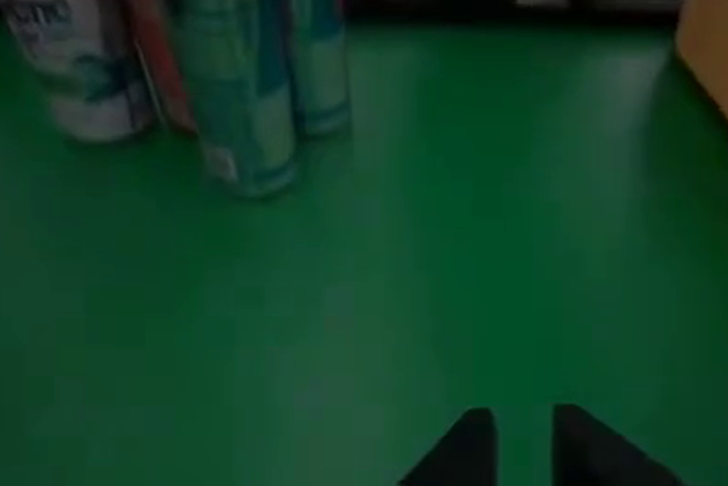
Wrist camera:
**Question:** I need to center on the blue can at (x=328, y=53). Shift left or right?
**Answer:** Left.

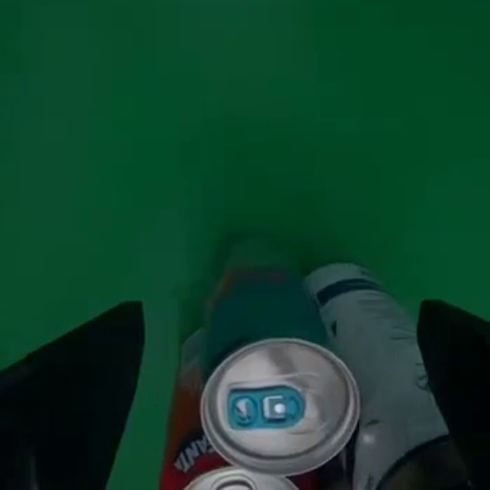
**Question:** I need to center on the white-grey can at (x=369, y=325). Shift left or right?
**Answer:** Right.

